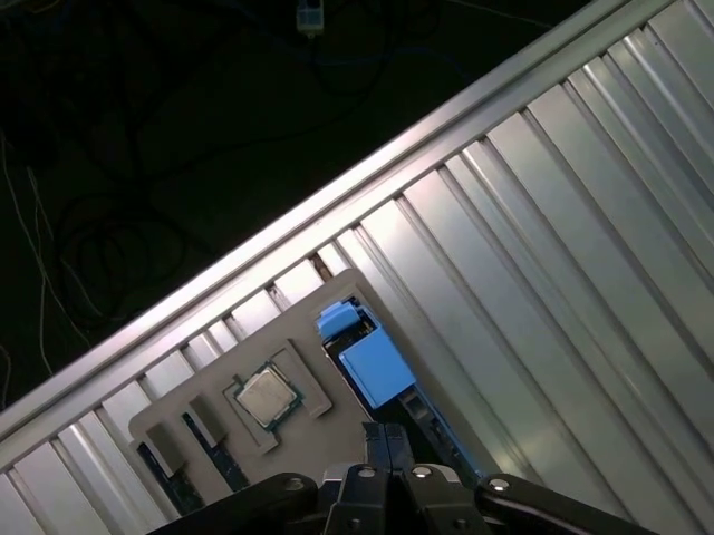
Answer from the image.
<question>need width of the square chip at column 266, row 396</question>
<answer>36 millimetres.</answer>
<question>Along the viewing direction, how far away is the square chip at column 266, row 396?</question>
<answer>311 millimetres.</answer>
